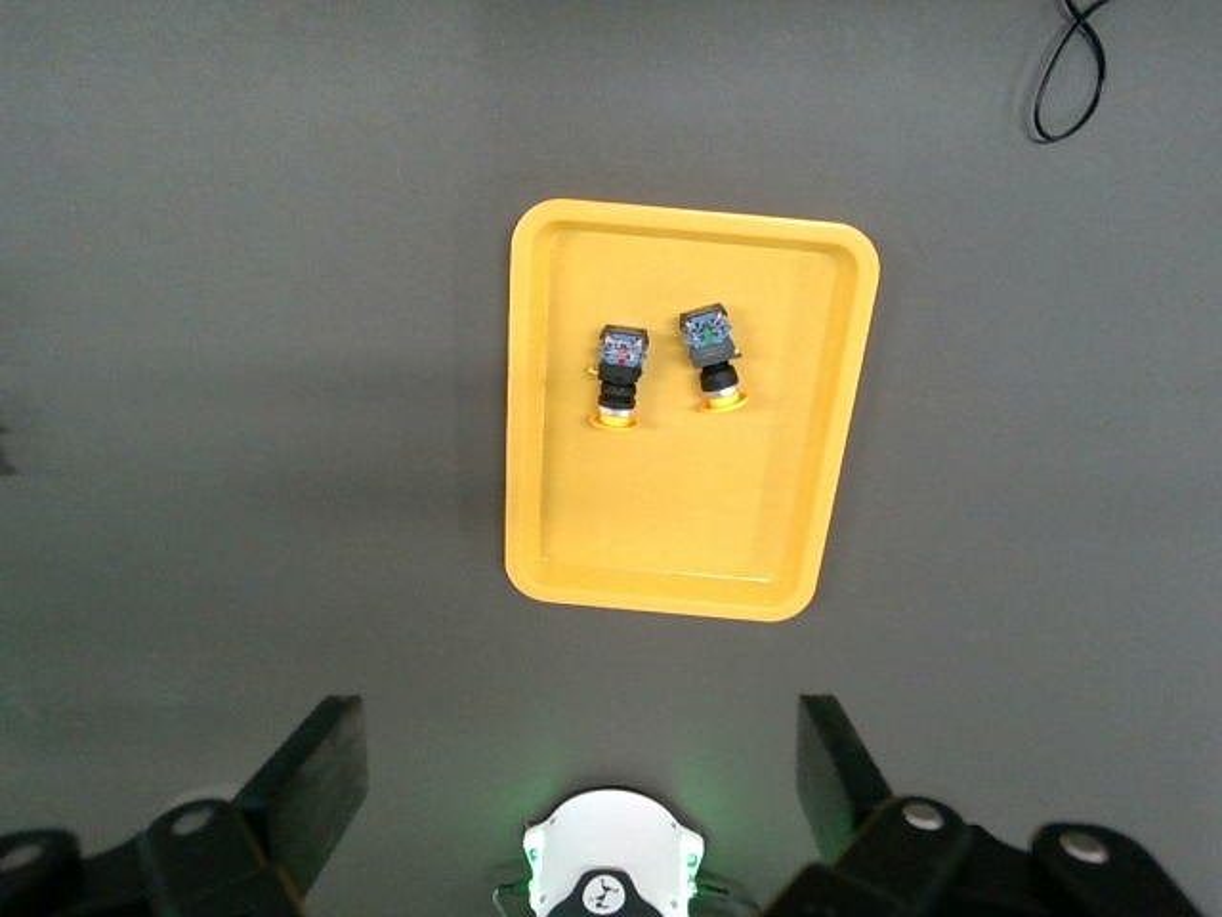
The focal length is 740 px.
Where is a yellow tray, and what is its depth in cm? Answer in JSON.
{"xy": [684, 514], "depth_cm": 63.7}
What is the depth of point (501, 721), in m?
0.733
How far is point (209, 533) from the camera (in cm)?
66.8
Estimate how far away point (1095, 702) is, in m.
0.693
